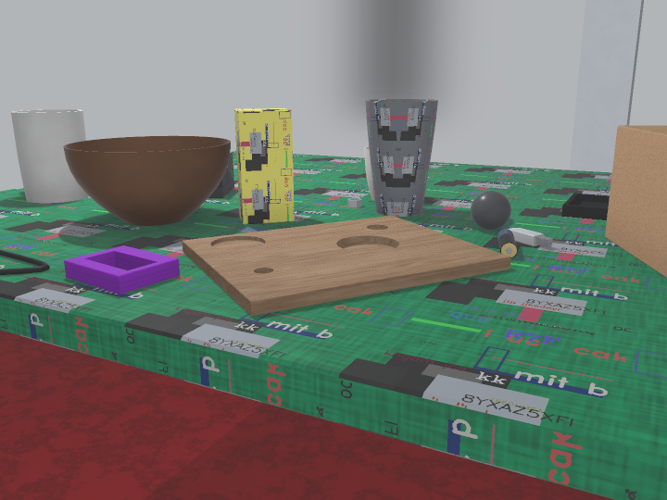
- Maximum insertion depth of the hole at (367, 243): 0.7 centimeters
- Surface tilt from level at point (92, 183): 65 degrees
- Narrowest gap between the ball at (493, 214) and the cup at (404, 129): 7.2 centimeters
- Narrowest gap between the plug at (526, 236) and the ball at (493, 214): 1.6 centimeters
